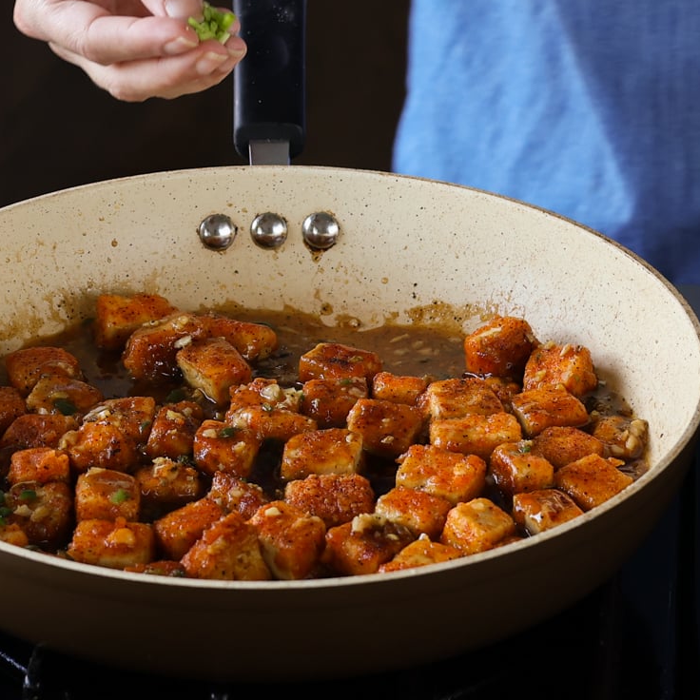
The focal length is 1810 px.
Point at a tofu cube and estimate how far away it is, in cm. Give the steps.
Location: (331, 497)
Edges: (284, 494), (375, 499)
Span in the image = sqrt((375 - 284)**2 + (499 - 494)**2) = 91 px
Real span ~ 2.8 cm
Distance = focal length * real span / span in the image = 1810 * 2.8 / 91 = 55.7 cm
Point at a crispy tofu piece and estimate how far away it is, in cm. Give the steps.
Location: (442, 473)
Edges: (399, 465), (485, 480)
Span in the image = sqrt((485 - 399)**2 + (480 - 465)**2) = 87 px
Real span ~ 2.7 cm
Distance = focal length * real span / span in the image = 1810 * 2.7 / 87 = 56.2 cm
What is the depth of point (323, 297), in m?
0.698
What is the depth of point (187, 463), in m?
0.588
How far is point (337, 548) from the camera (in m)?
0.534
